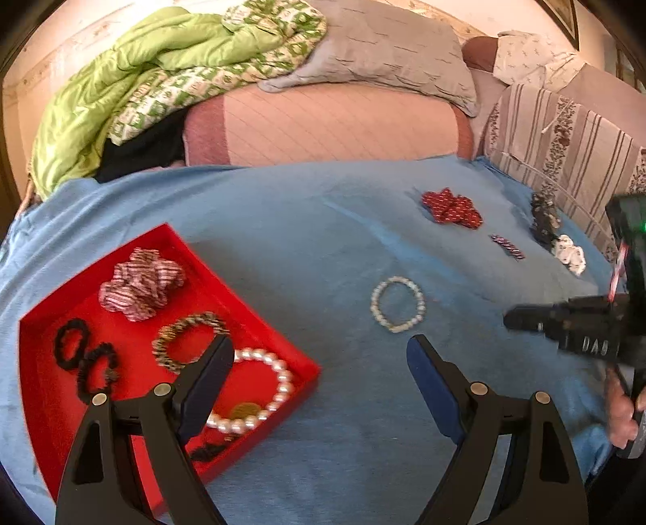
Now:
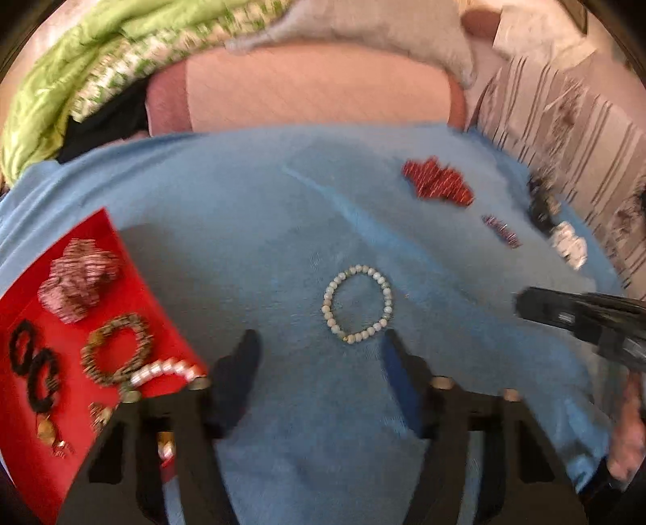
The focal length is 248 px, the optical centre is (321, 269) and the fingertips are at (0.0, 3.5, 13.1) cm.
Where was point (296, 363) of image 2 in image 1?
[355, 349]
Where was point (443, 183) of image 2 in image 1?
[456, 210]
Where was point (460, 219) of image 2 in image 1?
[473, 239]
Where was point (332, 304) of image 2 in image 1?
[379, 304]
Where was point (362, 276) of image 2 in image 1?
[399, 284]
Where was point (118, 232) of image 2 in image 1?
[186, 243]
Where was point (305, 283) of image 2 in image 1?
[355, 289]
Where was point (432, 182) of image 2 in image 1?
[448, 209]
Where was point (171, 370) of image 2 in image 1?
[251, 357]
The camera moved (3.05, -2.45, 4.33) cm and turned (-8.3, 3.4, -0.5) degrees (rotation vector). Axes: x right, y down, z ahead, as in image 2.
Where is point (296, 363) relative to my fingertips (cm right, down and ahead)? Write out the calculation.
In image 1: (355, 349)
Lens distortion: small
Without the rotation = (355, 349) rotated by (8.3, -3.4, 0.5) degrees = (339, 311)
Disparity in y = 311 − 363 = -52 px
Pixels from centre = 311 − 269 = 42 px
Depth = (focal length × move down − pixels from centre × move ahead) ÷ disparity = (248 × (-2.45) − 42 × 4.33) ÷ (-52) = (-607.6 − 181.86) ÷ (-52) = -789.46 ÷ (-52) = 15.2 cm
Right of the camera ≈ -1.6 cm
Down from the camera ≈ 6.1 cm
From the fingertips = (right, down, depth) − fingertips = (-1.6, 6.1, 15.2) − (0.0, 3.5, 13.1) = (-1.6, 2.6, 2.1) cm
Would the fingertips close on that exact spot? no
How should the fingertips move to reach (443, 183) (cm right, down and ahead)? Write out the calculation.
In image 1: (456, 210)
Lens distortion: too large to triangulate
Depth by eye ≈ 26.1 cm
Right of the camera ≈ 14.8 cm
Down from the camera ≈ -10.4 cm
From the fingertips = (right, down, depth) − fingertips = (14.8, -10.4, 26.1) − (0.0, 3.5, 13.1) = (14.8, -13.9, 13.0) cm
Would the fingertips close on that exact spot? no
